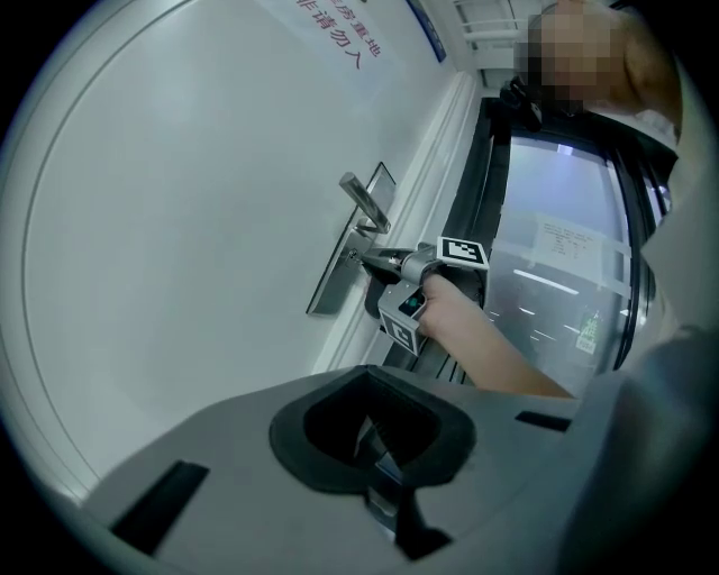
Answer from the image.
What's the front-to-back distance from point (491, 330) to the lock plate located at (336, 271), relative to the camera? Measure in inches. 6.0 in
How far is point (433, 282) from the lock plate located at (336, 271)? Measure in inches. 6.9 in
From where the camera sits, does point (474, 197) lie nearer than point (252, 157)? no
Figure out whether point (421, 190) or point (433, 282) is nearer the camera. point (433, 282)
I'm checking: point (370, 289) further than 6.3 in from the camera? yes
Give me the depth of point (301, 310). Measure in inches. 11.4 in
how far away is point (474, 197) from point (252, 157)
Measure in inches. 29.8 in
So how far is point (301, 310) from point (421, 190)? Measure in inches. 15.4 in
